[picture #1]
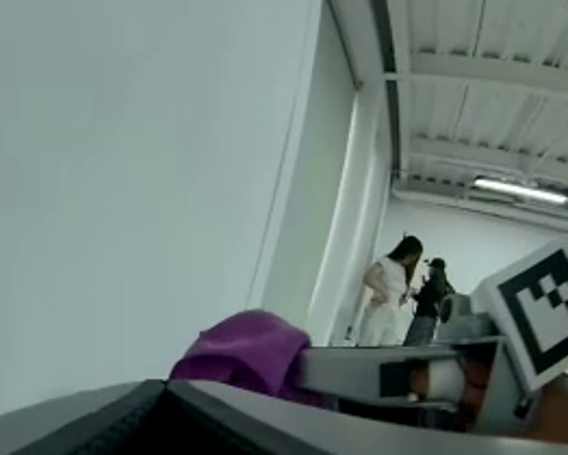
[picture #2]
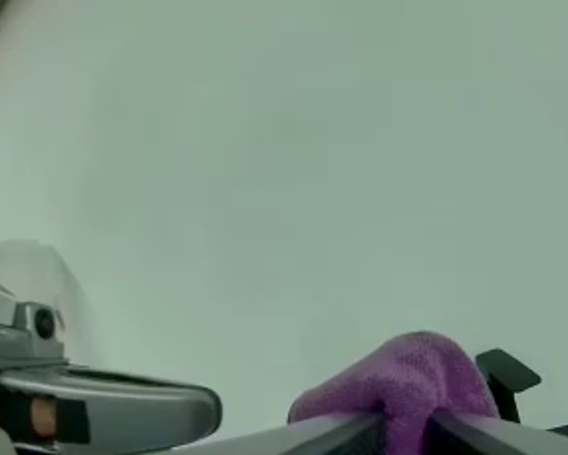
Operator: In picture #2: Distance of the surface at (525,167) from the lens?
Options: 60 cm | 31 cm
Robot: 31 cm
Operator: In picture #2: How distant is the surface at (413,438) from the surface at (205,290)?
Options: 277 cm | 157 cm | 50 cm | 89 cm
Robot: 50 cm
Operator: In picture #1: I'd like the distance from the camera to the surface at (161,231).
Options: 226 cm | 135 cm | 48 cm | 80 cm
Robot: 48 cm
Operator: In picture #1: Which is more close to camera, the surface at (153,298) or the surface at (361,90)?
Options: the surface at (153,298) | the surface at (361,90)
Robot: the surface at (153,298)
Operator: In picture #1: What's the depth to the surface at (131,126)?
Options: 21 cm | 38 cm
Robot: 38 cm
